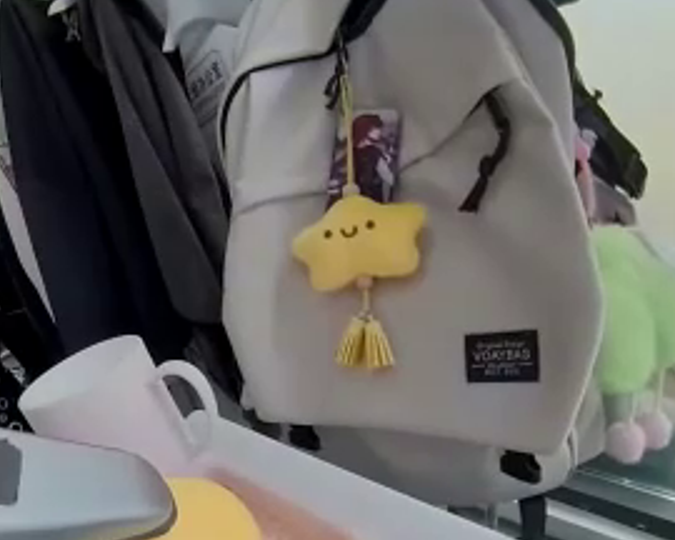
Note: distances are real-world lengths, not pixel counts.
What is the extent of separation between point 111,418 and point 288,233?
189 millimetres

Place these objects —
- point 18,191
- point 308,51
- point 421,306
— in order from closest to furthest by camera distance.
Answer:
point 421,306 < point 308,51 < point 18,191

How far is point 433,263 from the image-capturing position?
0.26 metres

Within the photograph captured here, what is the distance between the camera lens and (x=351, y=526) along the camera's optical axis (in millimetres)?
131

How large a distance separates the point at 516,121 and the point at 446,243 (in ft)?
0.27

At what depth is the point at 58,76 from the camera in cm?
46.2

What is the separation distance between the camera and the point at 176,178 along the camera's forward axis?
1.620ft

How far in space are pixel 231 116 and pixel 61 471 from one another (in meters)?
0.32

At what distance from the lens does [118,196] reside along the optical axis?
481 millimetres

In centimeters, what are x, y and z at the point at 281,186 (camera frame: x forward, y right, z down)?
(30.1, -4.1, -6.5)

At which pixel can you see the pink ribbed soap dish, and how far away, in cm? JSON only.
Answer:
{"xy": [303, 531], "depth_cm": 13.4}

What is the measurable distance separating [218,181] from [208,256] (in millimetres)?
117

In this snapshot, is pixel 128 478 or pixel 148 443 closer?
pixel 128 478

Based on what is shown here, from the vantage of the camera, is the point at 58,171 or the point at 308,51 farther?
the point at 58,171

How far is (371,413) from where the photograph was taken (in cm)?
25.4

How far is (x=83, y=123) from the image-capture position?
0.47m

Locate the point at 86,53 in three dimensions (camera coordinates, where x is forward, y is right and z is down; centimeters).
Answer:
(50.2, -34.9, -36.8)

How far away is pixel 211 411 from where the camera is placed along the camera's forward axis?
0.594ft
